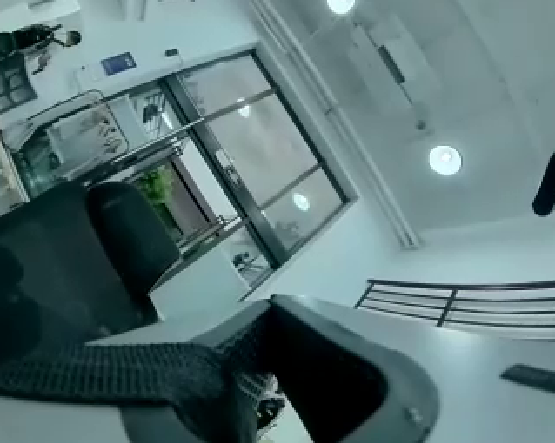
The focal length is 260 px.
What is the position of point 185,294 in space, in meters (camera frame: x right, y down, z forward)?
(-1.208, 0.999, 3.443)

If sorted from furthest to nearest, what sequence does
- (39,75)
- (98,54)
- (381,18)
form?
1. (381,18)
2. (98,54)
3. (39,75)

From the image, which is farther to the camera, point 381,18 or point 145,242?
point 381,18

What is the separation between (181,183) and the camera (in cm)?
365.4

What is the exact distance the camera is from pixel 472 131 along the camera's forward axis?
363.1 centimetres

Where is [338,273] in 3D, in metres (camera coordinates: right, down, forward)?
(0.973, 0.858, 4.259)

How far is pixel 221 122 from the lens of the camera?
380.6 cm

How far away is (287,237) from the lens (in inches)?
168.11

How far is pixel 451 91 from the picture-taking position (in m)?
3.487

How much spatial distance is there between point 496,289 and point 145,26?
19.396ft

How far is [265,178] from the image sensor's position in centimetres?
414.6

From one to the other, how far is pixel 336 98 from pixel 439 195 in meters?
2.696

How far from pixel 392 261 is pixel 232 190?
319.4 cm

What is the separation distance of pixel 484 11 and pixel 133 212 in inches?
188.48

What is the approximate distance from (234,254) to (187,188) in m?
1.175

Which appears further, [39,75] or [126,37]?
[126,37]

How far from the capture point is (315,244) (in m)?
4.098

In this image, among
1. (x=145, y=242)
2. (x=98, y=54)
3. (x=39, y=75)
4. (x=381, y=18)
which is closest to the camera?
(x=145, y=242)

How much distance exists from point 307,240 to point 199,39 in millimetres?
3690

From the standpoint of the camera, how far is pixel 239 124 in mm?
3953

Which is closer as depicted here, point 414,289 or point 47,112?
point 47,112

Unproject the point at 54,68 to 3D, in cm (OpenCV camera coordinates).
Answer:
(-286.1, -177.6, 233.3)

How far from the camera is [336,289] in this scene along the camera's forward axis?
4.217 m
